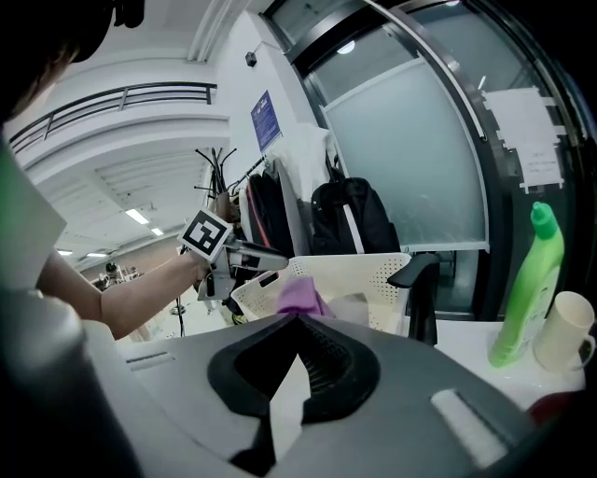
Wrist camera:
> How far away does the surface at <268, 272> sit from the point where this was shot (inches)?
16.7 in
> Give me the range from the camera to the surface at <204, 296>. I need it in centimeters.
22.3 cm
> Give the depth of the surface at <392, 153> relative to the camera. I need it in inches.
28.8 in
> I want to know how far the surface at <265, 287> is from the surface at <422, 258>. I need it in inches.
15.4 in
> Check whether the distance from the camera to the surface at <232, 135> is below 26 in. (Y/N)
N
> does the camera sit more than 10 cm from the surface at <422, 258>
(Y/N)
Y
